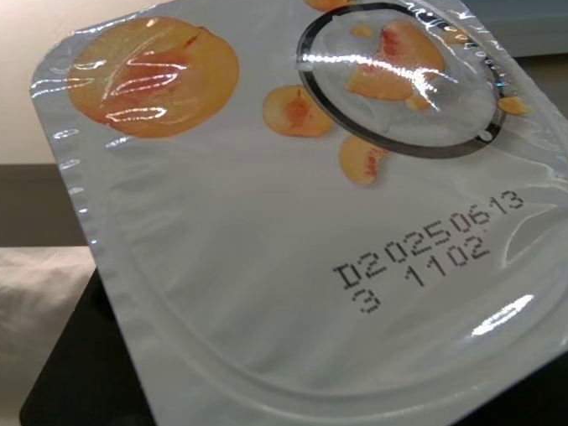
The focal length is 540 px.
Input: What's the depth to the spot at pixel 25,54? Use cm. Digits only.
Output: 49.8
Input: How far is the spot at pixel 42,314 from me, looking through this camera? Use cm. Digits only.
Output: 69.3
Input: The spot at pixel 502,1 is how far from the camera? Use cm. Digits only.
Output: 48.9
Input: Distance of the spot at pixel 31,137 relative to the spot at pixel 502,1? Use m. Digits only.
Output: 0.417
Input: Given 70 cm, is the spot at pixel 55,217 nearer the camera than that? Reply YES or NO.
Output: YES
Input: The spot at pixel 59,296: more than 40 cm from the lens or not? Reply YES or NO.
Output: YES
